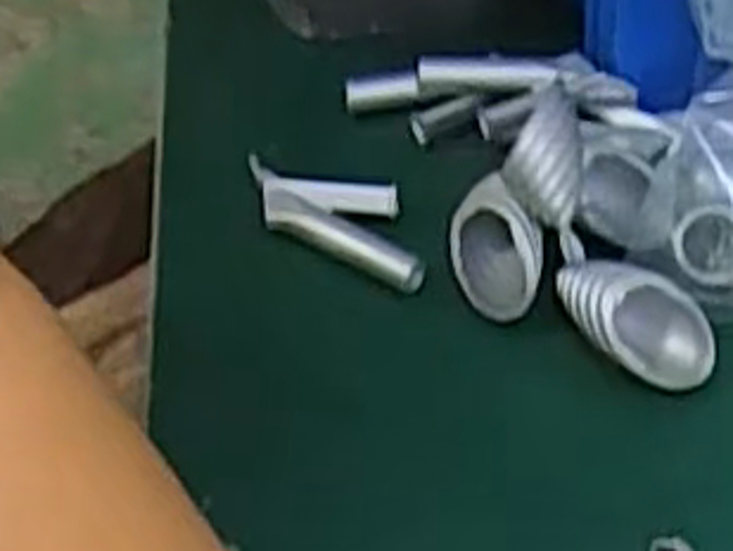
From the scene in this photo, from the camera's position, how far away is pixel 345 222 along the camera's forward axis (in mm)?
429

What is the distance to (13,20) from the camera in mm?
1745

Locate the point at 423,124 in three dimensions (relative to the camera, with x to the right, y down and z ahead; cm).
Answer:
(1.8, -4.6, 44.8)

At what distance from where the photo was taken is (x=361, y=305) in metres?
0.42

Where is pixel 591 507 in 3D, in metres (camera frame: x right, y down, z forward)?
(0.058, 0.059, 0.369)

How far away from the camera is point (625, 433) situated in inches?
14.97

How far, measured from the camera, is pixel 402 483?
0.39m

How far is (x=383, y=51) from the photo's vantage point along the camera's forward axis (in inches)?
18.86

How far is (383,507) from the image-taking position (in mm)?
391

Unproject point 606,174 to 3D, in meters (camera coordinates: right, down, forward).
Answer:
(0.069, -0.029, 0.413)

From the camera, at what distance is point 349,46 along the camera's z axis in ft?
1.58

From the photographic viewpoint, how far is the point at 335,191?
43.1cm
